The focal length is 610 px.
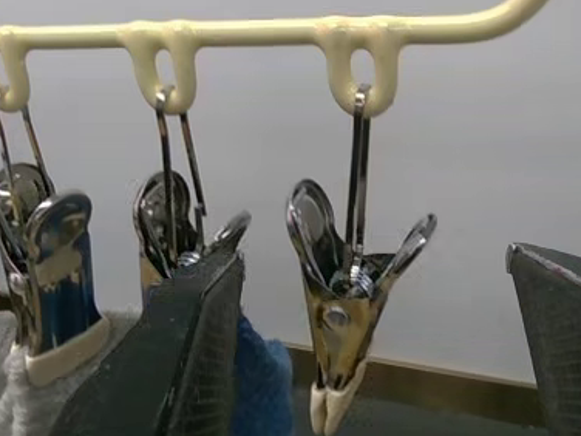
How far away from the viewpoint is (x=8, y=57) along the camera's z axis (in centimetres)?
21.1

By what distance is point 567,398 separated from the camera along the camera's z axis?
8.5 cm

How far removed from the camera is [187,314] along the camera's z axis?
79mm

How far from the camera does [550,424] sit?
0.298 ft

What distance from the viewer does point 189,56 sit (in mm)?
198
